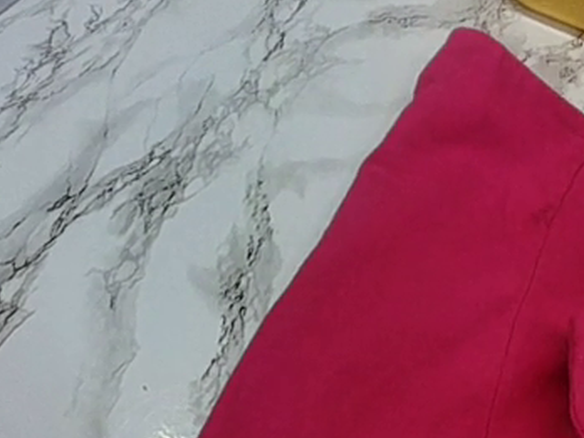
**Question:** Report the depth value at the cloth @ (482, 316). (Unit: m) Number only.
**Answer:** 0.218

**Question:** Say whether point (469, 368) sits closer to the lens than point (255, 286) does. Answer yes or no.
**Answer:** yes

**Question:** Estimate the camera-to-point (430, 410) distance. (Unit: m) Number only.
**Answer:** 0.201

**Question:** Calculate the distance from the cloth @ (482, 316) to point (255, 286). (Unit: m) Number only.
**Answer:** 0.097

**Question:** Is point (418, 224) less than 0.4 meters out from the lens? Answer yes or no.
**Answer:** yes

